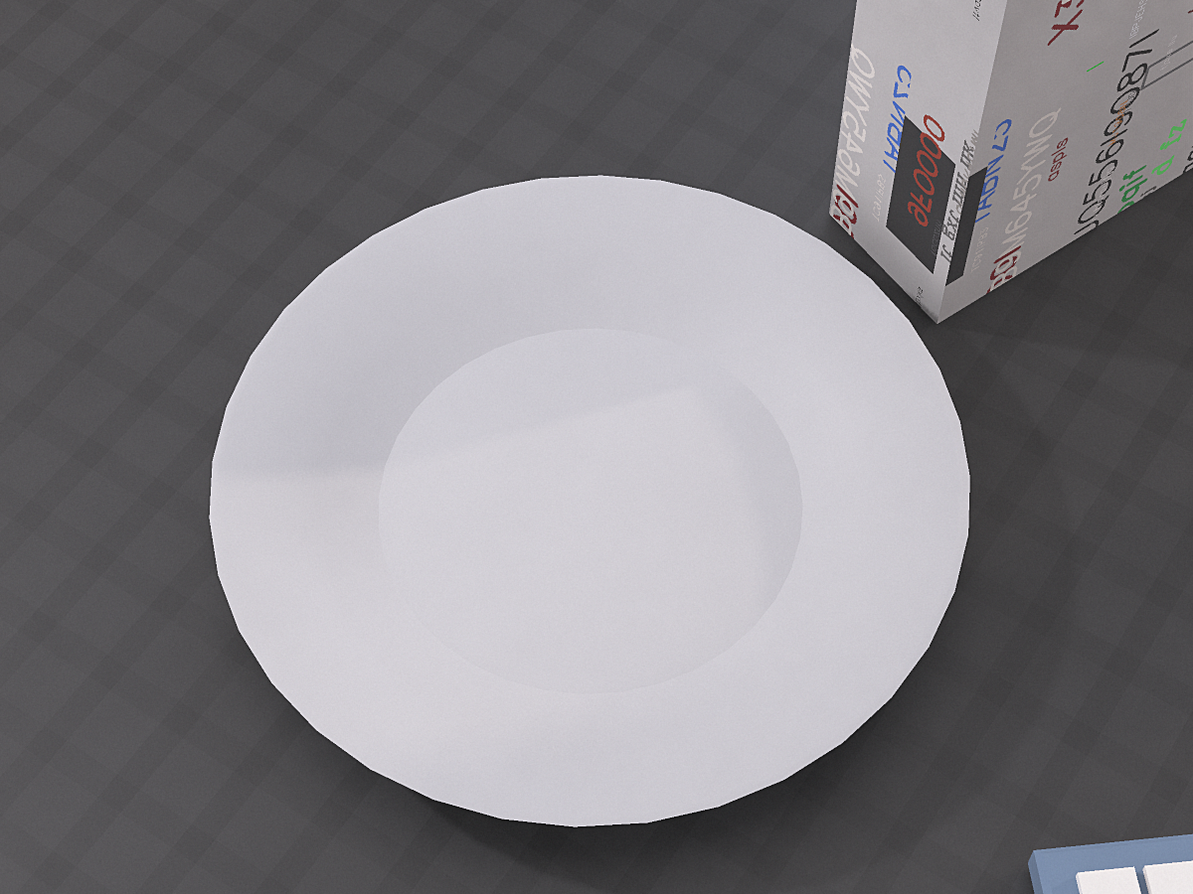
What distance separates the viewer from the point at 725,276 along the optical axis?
2.251 feet

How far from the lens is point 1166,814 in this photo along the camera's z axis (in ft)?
1.960

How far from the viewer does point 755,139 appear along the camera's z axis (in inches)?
28.96

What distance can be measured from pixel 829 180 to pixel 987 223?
0.083m

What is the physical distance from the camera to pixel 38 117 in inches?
29.36

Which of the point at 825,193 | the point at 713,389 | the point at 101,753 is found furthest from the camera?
the point at 825,193

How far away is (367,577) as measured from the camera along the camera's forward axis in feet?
2.084

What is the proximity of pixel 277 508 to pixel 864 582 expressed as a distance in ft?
0.598

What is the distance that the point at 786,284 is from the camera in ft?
2.232

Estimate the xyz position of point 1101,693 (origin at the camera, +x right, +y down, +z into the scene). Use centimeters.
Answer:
(15.2, 7.4, 61.8)

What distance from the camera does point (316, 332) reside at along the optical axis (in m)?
0.670

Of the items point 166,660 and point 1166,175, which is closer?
point 166,660

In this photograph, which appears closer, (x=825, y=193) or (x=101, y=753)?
(x=101, y=753)

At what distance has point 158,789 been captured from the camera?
60.6 cm

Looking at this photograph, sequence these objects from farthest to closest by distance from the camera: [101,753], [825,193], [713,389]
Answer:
[825,193] > [713,389] > [101,753]

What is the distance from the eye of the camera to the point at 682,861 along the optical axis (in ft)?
1.941

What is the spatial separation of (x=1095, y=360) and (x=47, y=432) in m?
0.346

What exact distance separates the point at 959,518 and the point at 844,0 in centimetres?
24.0

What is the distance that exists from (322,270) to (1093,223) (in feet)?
0.872

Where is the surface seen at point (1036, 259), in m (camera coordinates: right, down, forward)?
(0.150, -0.064, 0.701)

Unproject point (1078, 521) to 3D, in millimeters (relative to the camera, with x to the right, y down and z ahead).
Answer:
(152, 24, 650)

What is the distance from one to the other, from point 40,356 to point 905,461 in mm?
289
